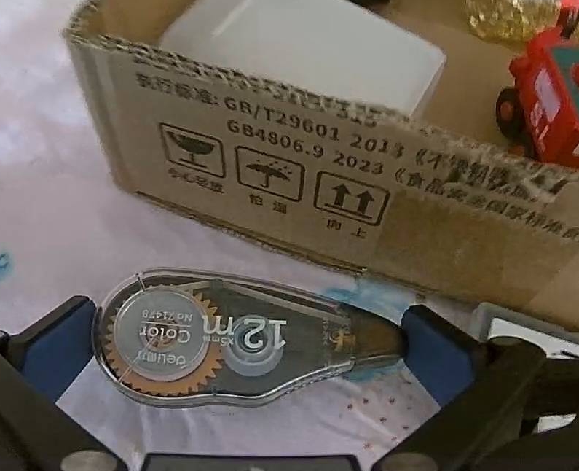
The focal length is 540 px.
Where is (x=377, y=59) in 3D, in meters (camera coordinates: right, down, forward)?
(0.029, -0.056, 0.165)

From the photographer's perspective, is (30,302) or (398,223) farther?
(30,302)

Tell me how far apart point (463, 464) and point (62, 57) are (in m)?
0.236

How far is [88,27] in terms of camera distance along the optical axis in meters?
0.137

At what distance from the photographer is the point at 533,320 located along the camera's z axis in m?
0.158

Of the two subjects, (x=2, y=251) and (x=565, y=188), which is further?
(x=2, y=251)

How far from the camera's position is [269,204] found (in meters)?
0.167

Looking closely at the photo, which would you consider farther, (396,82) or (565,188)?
(396,82)

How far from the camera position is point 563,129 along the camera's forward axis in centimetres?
15.6

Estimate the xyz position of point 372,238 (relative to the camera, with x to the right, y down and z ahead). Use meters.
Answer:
(0.025, 0.001, 0.163)

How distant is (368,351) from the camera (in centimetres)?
13.4

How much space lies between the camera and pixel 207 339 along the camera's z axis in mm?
130

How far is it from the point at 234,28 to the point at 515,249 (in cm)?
11.0

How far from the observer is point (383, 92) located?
160mm

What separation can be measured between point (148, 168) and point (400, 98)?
0.276ft

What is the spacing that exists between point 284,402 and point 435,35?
170mm

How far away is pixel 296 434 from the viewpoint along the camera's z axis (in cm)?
16.2

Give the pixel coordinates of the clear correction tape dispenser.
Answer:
[227, 343]
